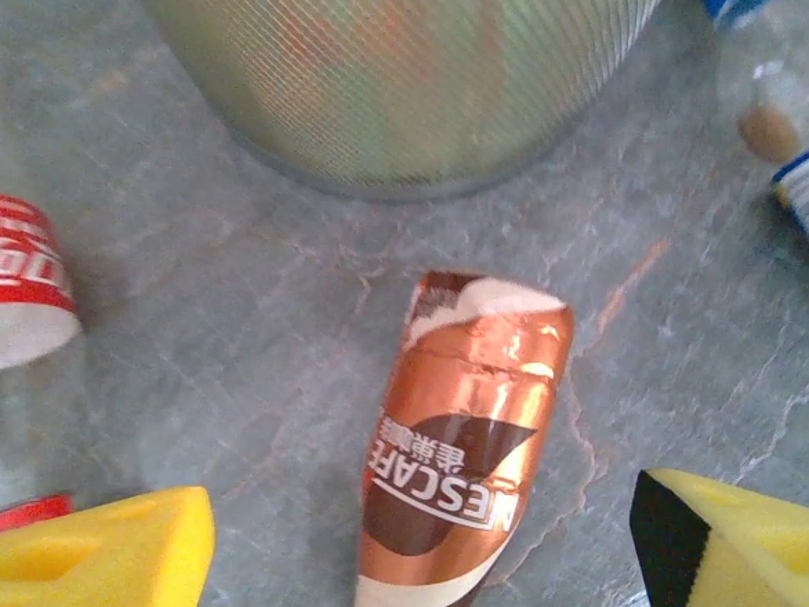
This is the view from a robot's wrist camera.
Picture this frame reflected across its vertical center line. On which side of the red-labelled cola bottle at column 20, row 311, right or left, does the copper-brown Nescafe bottle at column 461, row 449 land?
Answer:
left
If a push sent the copper-brown Nescafe bottle at column 461, row 449 sliding away from the red-labelled cola bottle at column 20, row 311, which direction would it head from the camera's viewpoint, left or right?
Answer:
right
